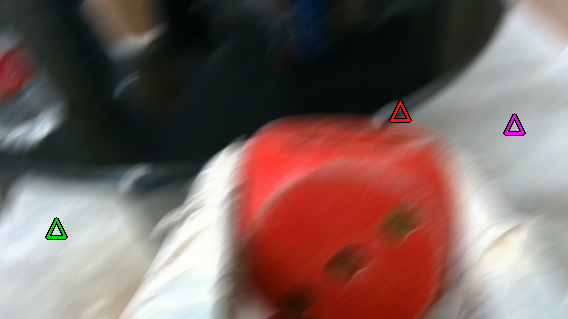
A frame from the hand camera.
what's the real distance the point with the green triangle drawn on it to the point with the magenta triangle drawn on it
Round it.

roughly 109 cm

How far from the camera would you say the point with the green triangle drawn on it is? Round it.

The depth is 94 cm.

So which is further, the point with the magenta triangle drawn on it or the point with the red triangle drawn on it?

That would be the point with the magenta triangle drawn on it.

